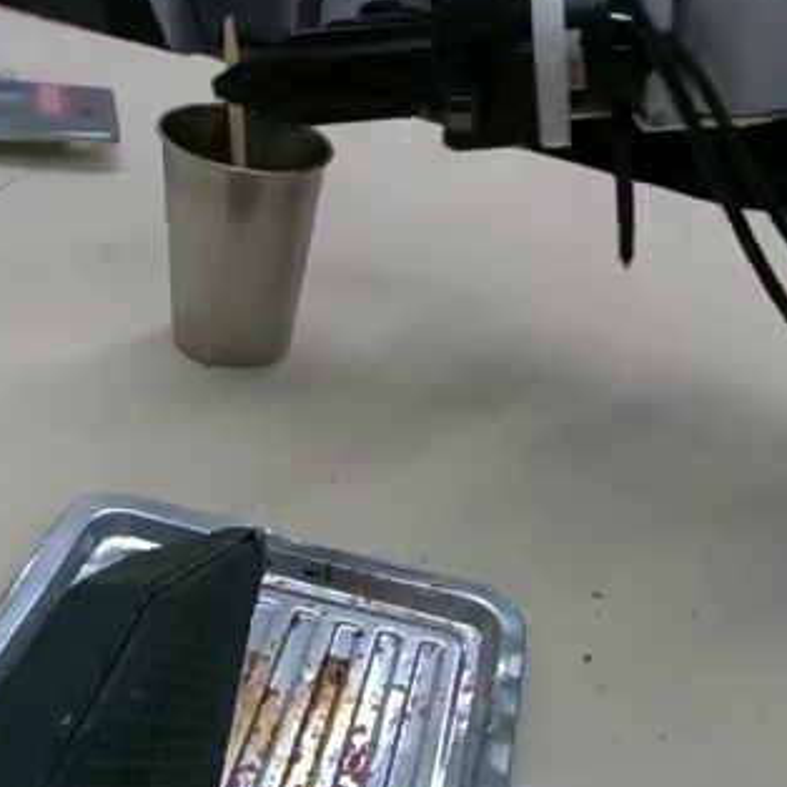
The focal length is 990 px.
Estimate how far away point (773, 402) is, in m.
0.48
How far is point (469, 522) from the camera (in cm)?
35.8
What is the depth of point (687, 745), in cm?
30.3
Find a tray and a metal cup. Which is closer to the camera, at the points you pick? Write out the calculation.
Tray: pixel (372, 735), depth: about 27.1 cm
Metal cup: pixel (239, 221), depth: about 35.6 cm
Depths: 27.1 < 35.6
Answer: tray
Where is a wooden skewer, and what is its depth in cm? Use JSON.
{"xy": [234, 51], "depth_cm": 34.7}
